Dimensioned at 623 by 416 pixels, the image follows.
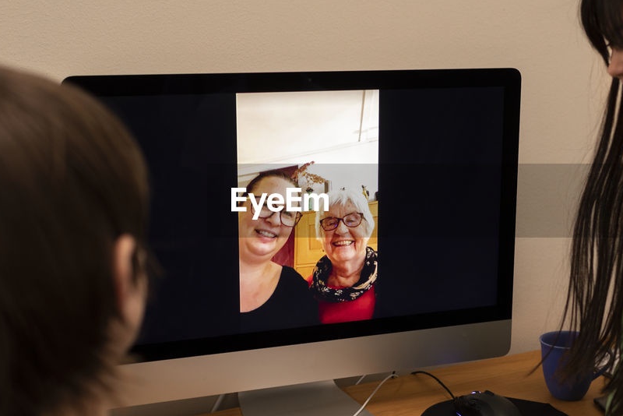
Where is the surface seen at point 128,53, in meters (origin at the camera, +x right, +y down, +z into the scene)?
(-0.31, -0.27, 1.38)

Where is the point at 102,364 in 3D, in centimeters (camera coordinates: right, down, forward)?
(-16, 12, 63)

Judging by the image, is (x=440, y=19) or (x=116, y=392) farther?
(x=440, y=19)

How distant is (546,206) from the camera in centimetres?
178

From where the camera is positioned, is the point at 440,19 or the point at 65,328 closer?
the point at 65,328

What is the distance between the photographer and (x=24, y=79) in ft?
1.92

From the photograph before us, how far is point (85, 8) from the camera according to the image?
1347mm

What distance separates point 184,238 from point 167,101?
0.71ft

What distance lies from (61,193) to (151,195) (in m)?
0.67

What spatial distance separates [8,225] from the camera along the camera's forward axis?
547 mm

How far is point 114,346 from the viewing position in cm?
65

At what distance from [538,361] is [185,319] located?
81 centimetres

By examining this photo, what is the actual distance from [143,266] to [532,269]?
4.25 feet

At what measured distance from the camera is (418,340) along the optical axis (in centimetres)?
145

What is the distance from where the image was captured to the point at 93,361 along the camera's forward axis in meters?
0.62

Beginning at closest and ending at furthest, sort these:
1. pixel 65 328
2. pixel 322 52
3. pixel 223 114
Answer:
pixel 65 328, pixel 223 114, pixel 322 52

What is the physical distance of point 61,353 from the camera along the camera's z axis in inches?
23.4

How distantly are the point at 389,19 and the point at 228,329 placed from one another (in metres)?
0.68

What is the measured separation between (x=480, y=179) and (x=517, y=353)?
0.55m

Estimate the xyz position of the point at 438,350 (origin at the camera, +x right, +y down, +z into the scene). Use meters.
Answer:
(0.24, 0.26, 1.47)

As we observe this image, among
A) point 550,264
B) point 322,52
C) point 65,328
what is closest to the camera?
point 65,328

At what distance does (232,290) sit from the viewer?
131 centimetres
